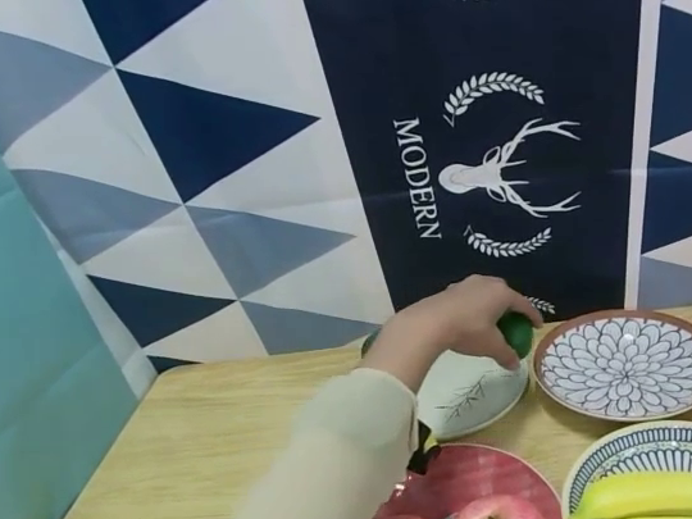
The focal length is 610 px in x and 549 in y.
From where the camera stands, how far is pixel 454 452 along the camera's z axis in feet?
1.883

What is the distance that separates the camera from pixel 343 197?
0.710 metres

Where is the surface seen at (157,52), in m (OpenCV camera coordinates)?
(-0.163, -0.205, 0.637)

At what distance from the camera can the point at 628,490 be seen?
1.500ft

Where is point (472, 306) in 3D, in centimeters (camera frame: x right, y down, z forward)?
(10.4, 4.2, 50.2)

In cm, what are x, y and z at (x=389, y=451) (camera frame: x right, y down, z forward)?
(2.8, 14.7, 41.1)

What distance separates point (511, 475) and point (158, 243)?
1.606ft

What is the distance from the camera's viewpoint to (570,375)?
643mm

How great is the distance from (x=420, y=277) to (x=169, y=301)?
1.021 ft

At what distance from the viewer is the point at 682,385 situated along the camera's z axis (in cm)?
57.7

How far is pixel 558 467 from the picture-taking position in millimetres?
543

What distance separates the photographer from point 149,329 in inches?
34.16

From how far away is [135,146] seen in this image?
0.697m

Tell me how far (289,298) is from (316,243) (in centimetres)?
10.3

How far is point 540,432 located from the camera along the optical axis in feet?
1.945
